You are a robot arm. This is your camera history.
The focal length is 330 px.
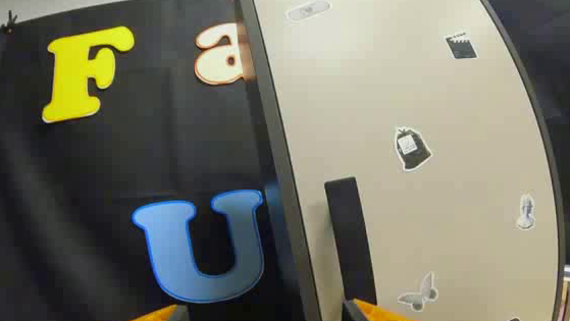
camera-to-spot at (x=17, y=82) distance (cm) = 73.0
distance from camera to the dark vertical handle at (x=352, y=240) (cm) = 31.9
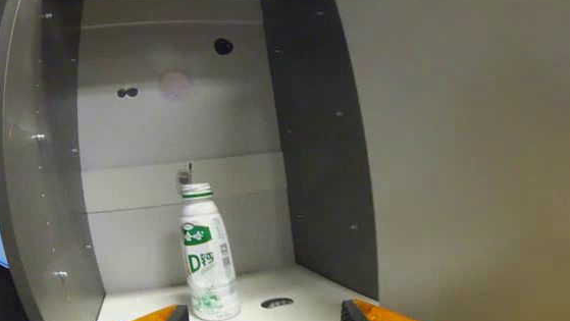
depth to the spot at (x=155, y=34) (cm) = 53.1
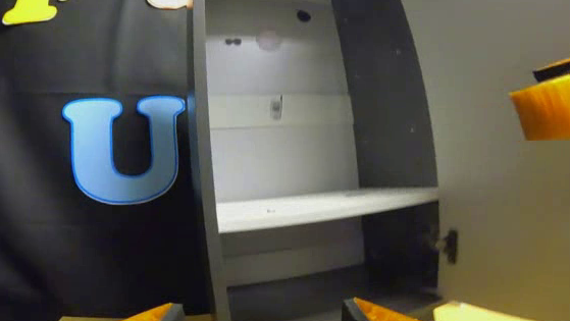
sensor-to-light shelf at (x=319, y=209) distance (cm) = 41.4
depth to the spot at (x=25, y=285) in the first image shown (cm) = 60.5
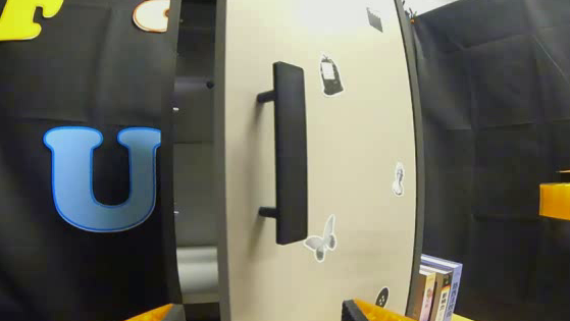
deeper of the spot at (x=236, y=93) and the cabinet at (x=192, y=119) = cabinet at (x=192, y=119)
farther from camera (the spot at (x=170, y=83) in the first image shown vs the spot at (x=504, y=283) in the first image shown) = spot at (x=170, y=83) in the first image shown
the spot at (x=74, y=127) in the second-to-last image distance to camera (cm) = 70.5
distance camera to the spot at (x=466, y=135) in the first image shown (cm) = 36.4
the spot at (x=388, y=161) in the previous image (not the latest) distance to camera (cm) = 63.6
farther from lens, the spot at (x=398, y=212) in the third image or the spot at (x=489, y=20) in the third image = spot at (x=398, y=212) in the third image
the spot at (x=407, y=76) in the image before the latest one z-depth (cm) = 54.4
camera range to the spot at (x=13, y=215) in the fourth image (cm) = 62.6
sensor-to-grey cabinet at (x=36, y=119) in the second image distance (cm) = 27.1
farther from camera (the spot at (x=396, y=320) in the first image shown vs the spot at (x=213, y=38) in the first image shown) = spot at (x=213, y=38) in the first image shown
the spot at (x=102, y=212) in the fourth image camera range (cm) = 74.6
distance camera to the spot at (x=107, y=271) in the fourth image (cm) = 73.5
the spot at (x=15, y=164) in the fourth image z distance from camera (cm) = 64.0
